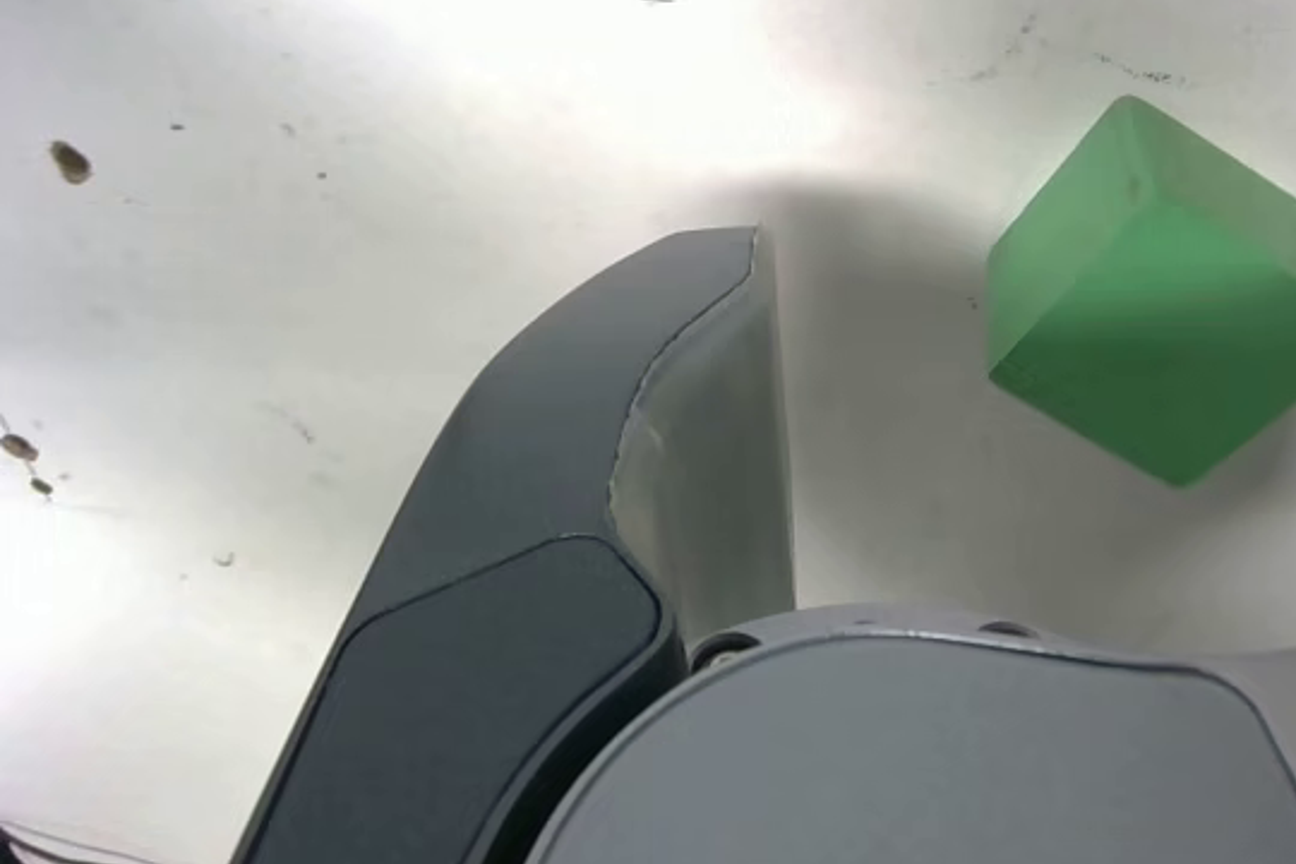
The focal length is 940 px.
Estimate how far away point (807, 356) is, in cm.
20.2
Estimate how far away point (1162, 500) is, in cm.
20.6
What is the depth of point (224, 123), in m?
0.20
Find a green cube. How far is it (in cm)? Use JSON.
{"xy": [1170, 298], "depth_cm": 13.3}
